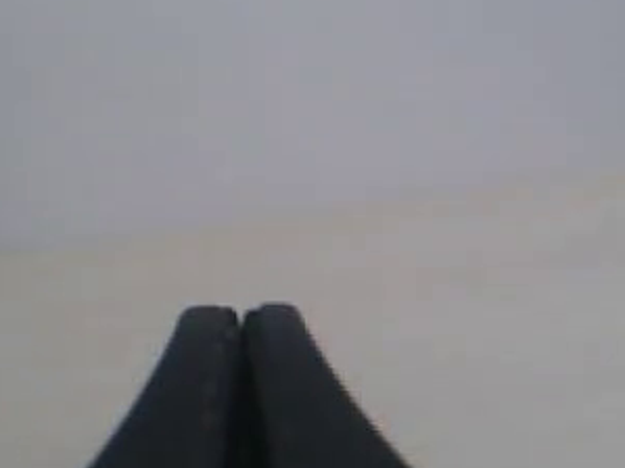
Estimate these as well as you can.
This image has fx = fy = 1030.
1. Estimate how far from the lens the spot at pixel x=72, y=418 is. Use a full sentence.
The distance between the lens and the spot at pixel x=72, y=418 is 56.4 cm.
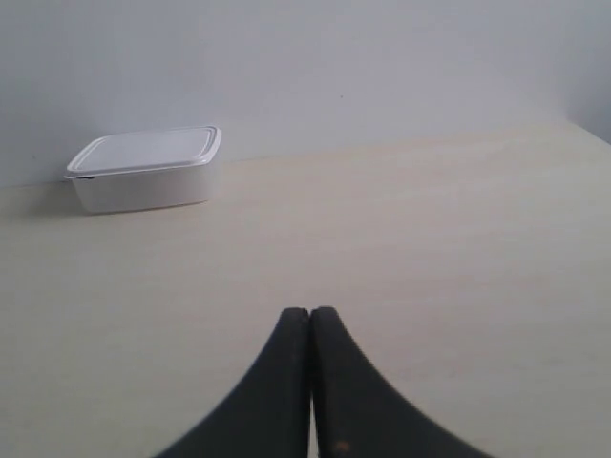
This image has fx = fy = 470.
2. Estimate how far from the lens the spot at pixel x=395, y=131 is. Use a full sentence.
The distance between the lens and the spot at pixel x=395, y=131 is 72.7 cm.
